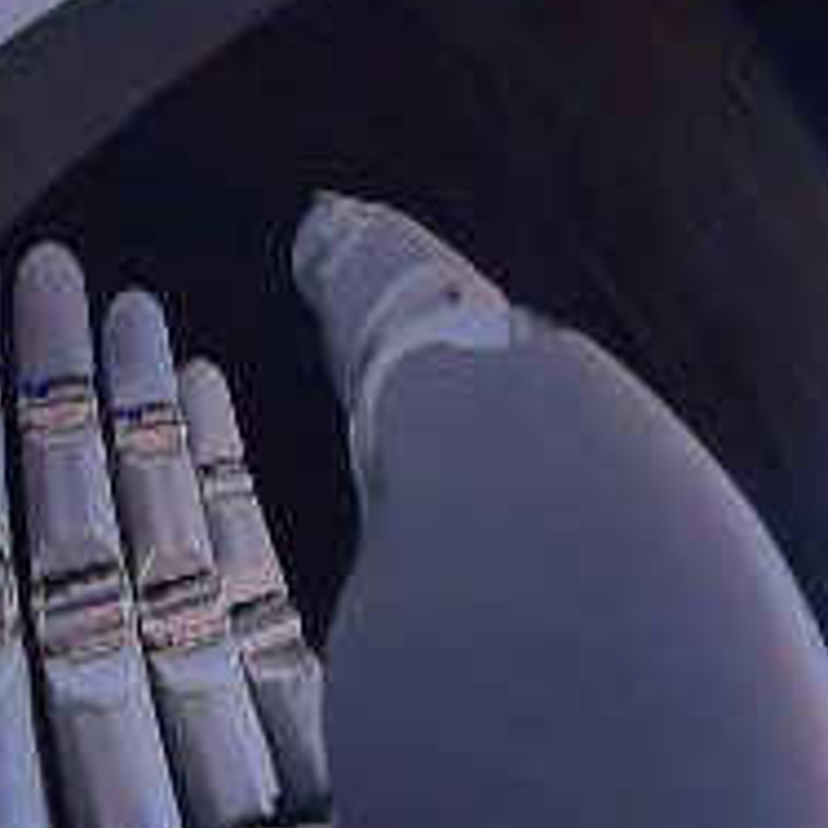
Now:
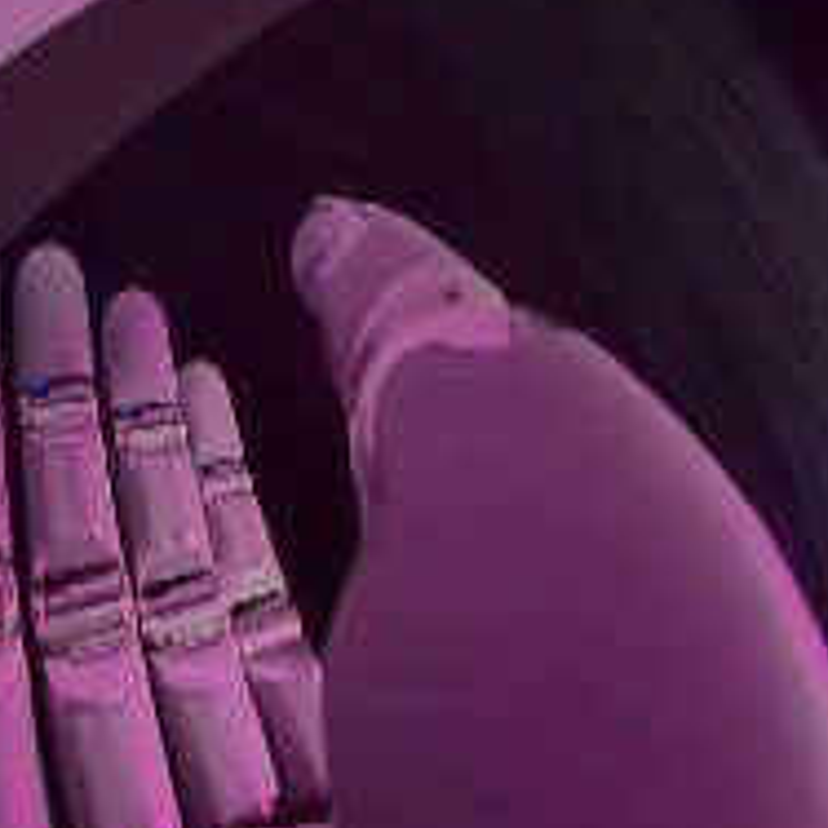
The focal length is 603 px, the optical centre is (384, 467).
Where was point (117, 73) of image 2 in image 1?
[110, 63]
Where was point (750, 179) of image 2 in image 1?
[748, 177]
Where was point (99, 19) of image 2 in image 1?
[92, 8]
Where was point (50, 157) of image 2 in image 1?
[43, 147]
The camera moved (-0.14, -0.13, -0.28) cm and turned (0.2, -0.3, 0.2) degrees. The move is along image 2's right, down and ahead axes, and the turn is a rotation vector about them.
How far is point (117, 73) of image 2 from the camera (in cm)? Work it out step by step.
Same point in image 1: (110, 63)
Lens distortion: too large to triangulate
Depth ~ 27.2 cm
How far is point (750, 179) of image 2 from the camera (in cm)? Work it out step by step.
Same point in image 1: (748, 177)
Lens distortion: too large to triangulate
Depth ~ 143.4 cm
